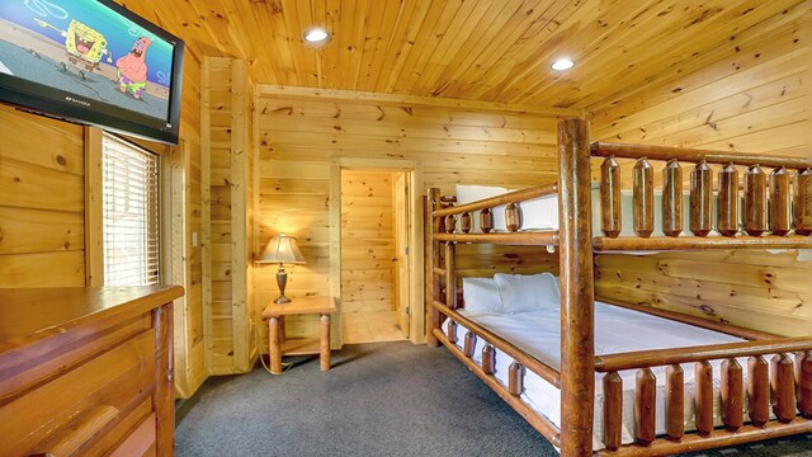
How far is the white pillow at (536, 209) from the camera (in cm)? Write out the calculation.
Edges: (520, 208), (558, 208)
Physical size ≈ 21.5 cm
Apparent size = 558 − 520 = 38 px
Focal length ≈ 340 px
Depth = focal length × physical size / apparent size = 340 × 21.5 / 38 = 192.4 cm
